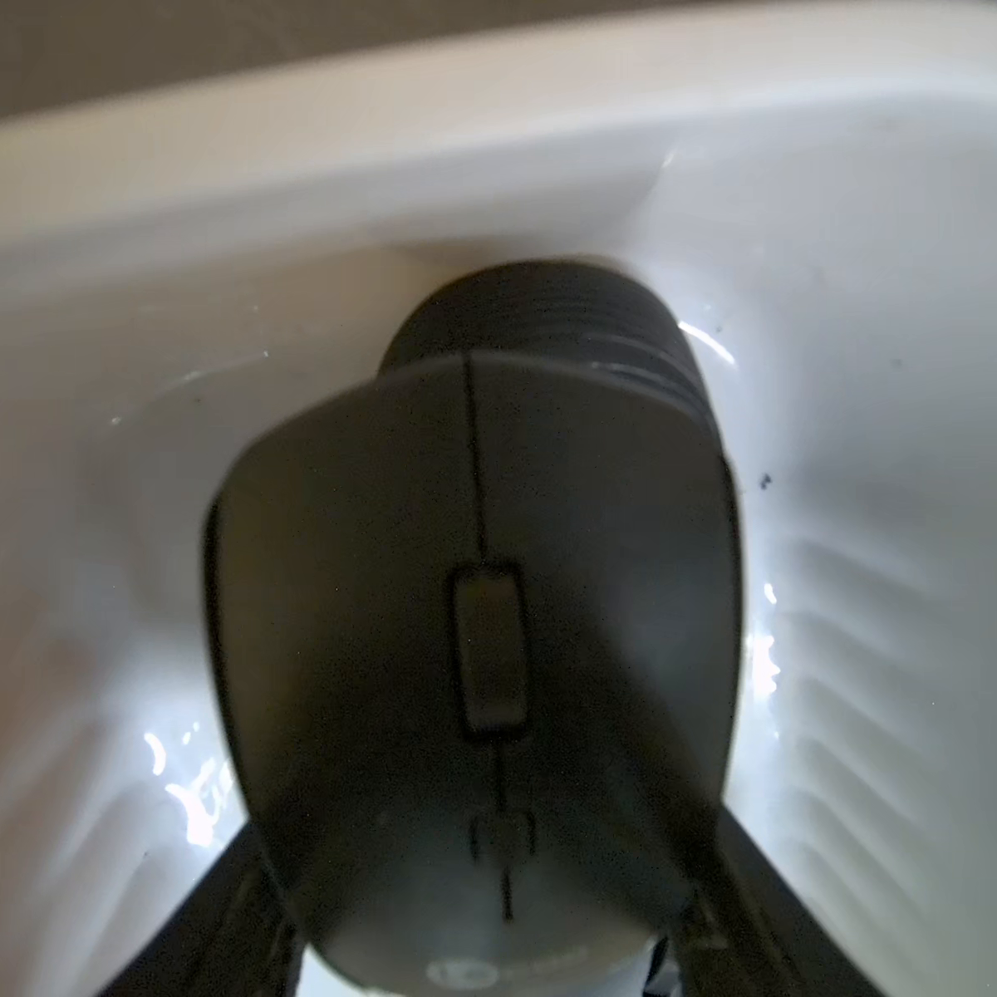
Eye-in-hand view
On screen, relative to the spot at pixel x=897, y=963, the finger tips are higher.
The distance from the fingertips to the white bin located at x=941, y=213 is 9.6cm.
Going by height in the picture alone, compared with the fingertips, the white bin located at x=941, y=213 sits higher.
